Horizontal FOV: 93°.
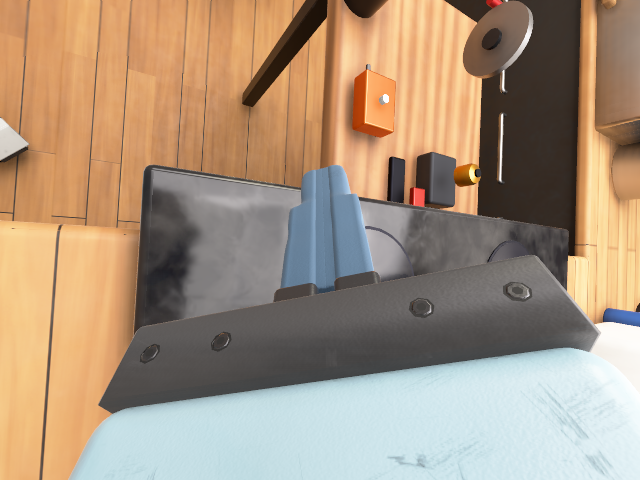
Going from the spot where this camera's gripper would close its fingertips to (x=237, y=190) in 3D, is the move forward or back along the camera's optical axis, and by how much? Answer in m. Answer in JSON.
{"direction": "forward", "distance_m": 0.214}

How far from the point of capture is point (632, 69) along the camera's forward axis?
0.888 m

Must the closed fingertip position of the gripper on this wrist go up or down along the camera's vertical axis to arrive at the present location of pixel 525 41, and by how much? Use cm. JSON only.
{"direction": "up", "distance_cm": 33.5}

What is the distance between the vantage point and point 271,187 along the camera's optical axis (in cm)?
38.8

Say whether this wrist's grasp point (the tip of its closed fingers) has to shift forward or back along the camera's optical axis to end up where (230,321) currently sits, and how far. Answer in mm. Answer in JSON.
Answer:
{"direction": "back", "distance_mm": 81}

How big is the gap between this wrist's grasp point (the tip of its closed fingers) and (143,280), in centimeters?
26.0

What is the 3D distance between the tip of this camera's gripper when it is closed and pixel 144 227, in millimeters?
252

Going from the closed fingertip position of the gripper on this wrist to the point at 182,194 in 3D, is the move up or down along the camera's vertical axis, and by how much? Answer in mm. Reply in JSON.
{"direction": "up", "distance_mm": 27}

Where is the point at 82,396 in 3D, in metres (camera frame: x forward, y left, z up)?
(0.315, 0.246, -0.162)

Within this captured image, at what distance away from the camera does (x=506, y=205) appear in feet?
3.895

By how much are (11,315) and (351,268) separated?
36.8 cm

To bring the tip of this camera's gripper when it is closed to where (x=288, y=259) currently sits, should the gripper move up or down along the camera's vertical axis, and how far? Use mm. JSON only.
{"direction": "down", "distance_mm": 30}

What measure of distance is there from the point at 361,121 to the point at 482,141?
93.8 centimetres

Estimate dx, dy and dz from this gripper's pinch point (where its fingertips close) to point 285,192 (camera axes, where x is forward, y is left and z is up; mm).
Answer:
(245, 49, 38)

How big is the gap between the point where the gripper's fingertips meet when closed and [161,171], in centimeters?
25.1

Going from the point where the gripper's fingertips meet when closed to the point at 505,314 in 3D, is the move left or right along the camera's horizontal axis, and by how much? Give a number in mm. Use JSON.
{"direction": "right", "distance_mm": 29}

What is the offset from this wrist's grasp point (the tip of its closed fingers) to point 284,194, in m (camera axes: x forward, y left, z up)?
(0.244, 0.051, 0.036)

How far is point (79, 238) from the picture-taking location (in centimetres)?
31.4

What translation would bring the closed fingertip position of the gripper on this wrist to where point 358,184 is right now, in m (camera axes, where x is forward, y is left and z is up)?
(0.492, -0.077, 0.094)

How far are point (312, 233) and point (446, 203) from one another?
68.0 cm
